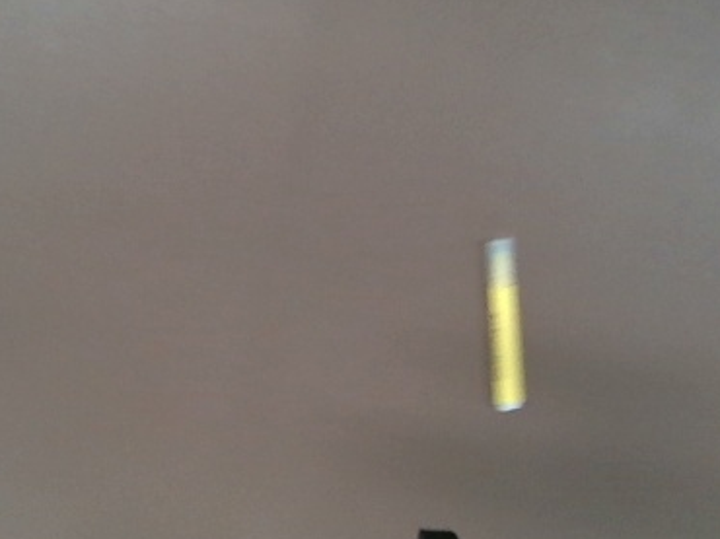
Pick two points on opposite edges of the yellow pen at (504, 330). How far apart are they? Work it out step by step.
Real span ≈ 13.2 cm
Edges: (501, 240), (508, 409)
Span in the image = √((508 - 501)² + (409 - 240)²) = 169 px
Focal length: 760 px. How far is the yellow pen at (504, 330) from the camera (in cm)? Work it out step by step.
Distance from the camera = focal length × real span / span in the image = 760 × 13.2 / 169 = 59.4 cm
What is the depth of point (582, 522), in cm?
60.0
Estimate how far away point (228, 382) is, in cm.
60.0
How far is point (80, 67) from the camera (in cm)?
56.0
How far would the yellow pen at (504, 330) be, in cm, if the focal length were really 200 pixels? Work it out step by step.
Distance from the camera = focal length × real span / span in the image = 200 × 13.2 / 169 = 15.6 cm
